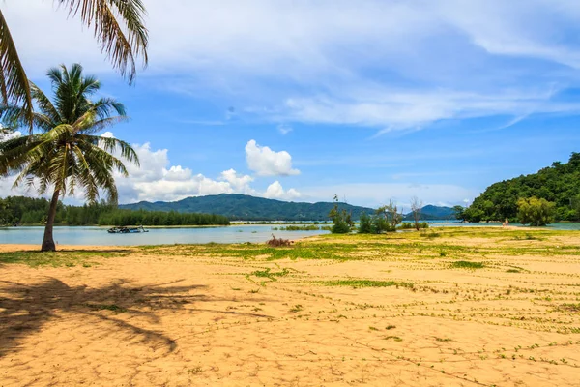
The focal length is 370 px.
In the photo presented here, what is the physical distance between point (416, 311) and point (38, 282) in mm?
9983

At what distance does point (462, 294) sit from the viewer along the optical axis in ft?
33.2

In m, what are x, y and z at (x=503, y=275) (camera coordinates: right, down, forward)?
(7.80, 2.99, 13.57)

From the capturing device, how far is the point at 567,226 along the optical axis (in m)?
68.2

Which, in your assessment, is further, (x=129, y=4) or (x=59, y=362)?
(x=129, y=4)

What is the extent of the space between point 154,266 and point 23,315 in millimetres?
8945

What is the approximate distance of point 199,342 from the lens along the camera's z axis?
5969 mm

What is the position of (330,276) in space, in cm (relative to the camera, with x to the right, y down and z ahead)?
(148, 305, 1369)

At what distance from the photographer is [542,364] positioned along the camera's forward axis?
5215 millimetres

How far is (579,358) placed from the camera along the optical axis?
5.44 m

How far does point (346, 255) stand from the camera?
2153cm

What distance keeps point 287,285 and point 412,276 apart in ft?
16.3

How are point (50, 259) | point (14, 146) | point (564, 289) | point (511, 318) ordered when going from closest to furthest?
point (511, 318) < point (564, 289) < point (50, 259) < point (14, 146)

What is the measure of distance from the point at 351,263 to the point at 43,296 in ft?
40.8

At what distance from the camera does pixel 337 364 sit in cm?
512

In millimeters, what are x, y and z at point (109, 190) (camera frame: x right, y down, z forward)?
(-10654, -200, 21922)

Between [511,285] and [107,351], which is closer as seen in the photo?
[107,351]

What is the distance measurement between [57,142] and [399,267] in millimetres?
18876

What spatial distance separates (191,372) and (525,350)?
501 centimetres

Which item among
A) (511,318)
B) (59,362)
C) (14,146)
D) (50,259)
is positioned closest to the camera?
(59,362)

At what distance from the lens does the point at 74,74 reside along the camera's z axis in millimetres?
21250

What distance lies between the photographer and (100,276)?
12.2m
